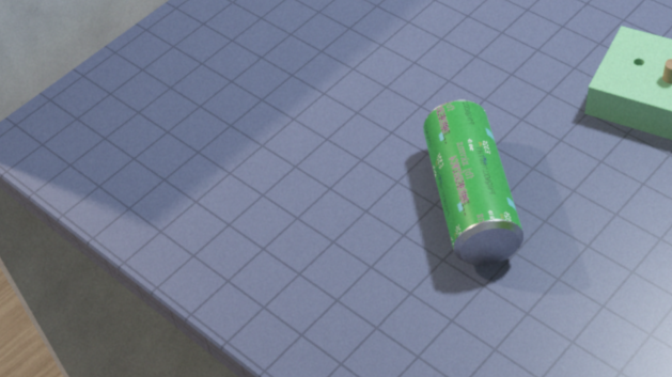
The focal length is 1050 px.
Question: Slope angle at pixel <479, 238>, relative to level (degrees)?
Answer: 89°

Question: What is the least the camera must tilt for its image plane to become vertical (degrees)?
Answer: 49°

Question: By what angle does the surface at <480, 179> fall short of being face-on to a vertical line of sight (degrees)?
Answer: 4°

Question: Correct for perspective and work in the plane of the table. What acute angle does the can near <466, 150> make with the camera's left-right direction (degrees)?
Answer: 83°

